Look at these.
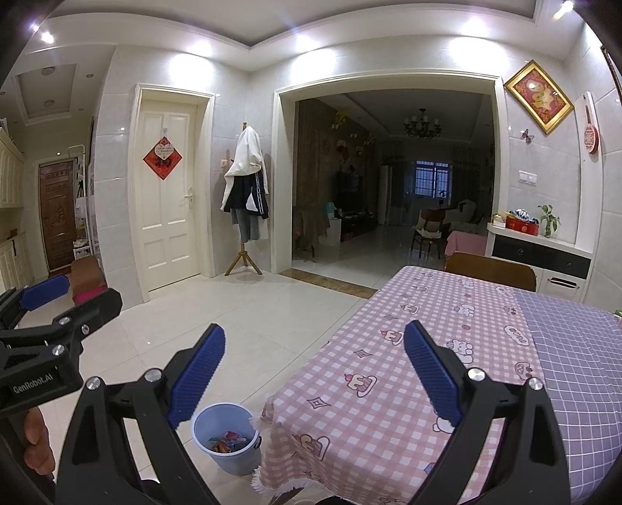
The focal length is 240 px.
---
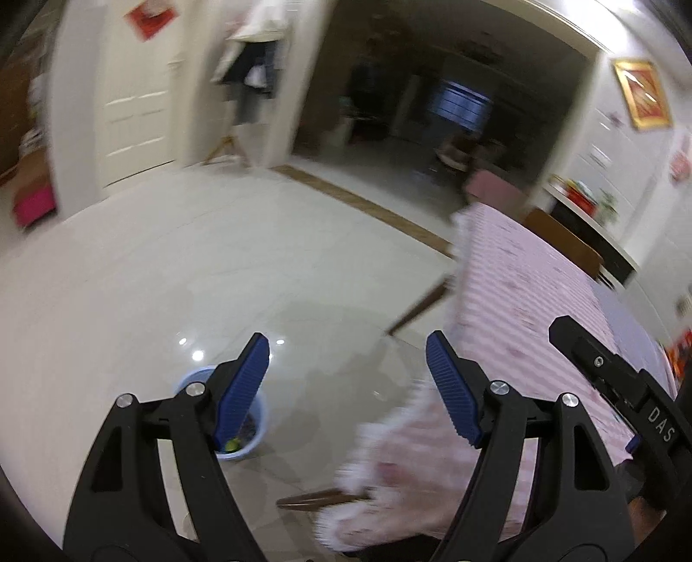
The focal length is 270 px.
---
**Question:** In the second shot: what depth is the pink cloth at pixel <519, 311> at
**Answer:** 0.3 m.

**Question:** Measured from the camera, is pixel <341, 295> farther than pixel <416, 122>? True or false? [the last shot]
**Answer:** False.

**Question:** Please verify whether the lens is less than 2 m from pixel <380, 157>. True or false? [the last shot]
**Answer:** False.

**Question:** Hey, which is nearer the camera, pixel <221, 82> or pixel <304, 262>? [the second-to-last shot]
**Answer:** Pixel <221, 82>.

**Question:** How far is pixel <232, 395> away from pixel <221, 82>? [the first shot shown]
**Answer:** 3.0 m.

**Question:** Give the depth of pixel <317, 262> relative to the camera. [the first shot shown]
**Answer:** 3.3 m.

